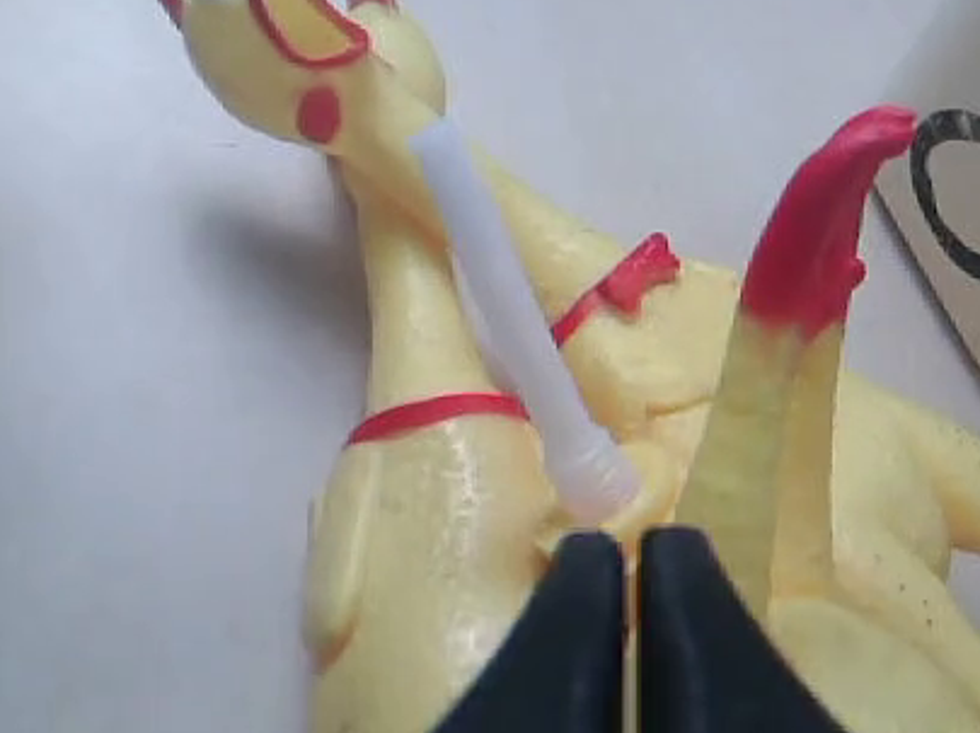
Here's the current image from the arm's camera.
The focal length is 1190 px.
Work out how far left or right the raised leg located at (794, 291) is from the claw. Report lengths in cm. Roughly is fine. -> It's 3 centimeters to the right.
I need the approach-axis distance from the fingertips to the raised leg located at (794, 291). Report lengths in cm. Roughly is fine. -> Approx. 8 centimeters.
